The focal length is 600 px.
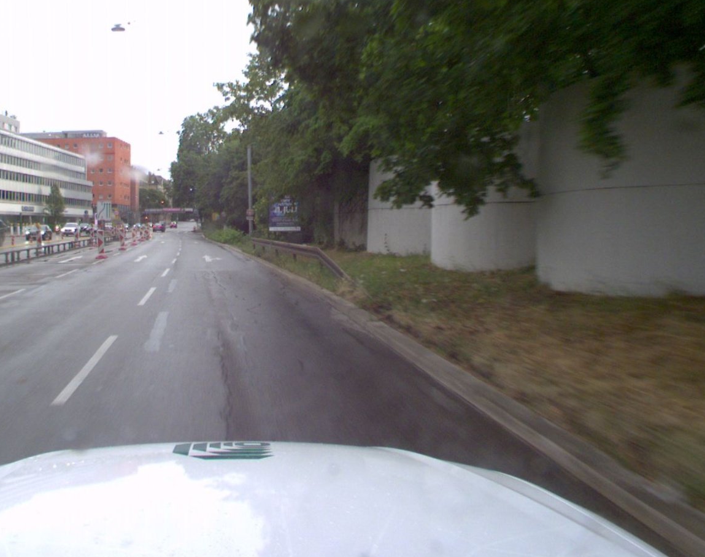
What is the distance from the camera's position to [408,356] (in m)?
7.01

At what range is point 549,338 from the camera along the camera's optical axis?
23.1 ft

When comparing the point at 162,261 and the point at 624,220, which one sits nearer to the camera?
the point at 624,220

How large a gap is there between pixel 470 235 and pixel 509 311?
448cm

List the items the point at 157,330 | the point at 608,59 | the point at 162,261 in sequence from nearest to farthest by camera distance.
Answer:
1. the point at 608,59
2. the point at 157,330
3. the point at 162,261

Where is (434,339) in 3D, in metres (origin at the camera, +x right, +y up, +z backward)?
(0.85, -0.67, -7.43)

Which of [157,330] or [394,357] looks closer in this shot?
[394,357]

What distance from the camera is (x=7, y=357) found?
20.2ft

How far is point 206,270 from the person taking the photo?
721 inches

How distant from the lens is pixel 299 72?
10.2 metres

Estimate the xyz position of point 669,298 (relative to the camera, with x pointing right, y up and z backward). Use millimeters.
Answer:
(3546, -175, -8114)

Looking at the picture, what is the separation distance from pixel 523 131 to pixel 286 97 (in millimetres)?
9481

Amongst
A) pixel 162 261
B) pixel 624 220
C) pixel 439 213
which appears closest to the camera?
pixel 624 220

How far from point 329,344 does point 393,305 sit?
180 cm

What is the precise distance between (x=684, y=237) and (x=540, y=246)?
2418 mm

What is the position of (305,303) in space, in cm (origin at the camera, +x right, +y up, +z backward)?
(-95, -45, -1109)

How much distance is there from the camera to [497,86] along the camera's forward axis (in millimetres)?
7976

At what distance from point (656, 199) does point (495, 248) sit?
4.51m

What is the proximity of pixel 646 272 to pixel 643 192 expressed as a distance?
3.25 ft

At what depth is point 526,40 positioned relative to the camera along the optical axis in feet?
21.9

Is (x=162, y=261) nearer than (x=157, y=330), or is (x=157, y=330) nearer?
(x=157, y=330)

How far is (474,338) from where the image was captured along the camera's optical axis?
22.4 ft

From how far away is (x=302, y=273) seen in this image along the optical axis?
15.8 m
